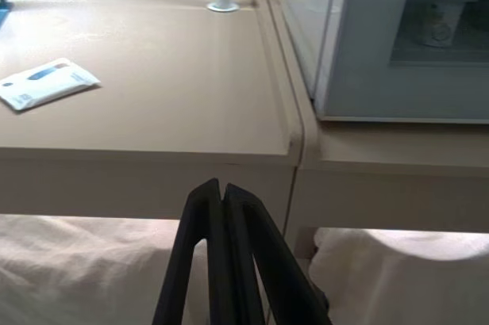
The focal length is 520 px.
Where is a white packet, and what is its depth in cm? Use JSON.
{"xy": [55, 79], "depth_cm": 68.9}
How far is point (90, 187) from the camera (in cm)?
60.0
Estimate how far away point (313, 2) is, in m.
0.63
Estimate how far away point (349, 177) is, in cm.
57.7
